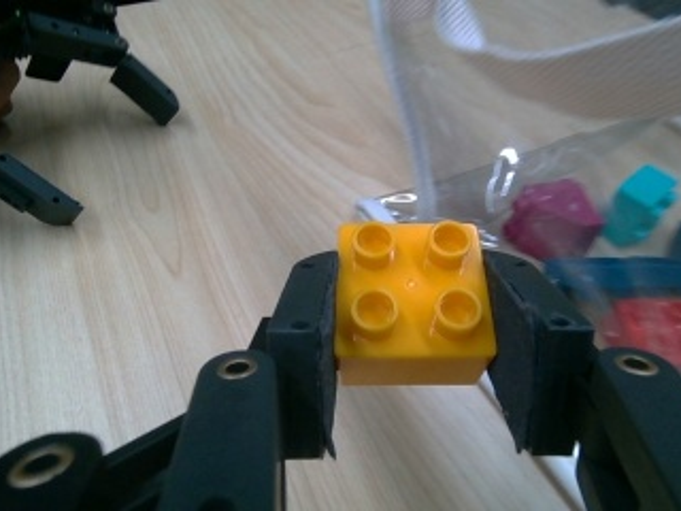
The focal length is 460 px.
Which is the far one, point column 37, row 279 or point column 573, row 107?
point column 37, row 279

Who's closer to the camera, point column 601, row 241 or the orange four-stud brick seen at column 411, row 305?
the orange four-stud brick seen at column 411, row 305

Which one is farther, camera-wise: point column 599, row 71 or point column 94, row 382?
point column 94, row 382

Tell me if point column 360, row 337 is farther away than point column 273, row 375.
yes

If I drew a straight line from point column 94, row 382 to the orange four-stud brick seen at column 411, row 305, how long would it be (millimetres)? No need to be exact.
~155 millimeters

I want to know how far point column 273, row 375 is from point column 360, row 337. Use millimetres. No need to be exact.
~29 millimeters

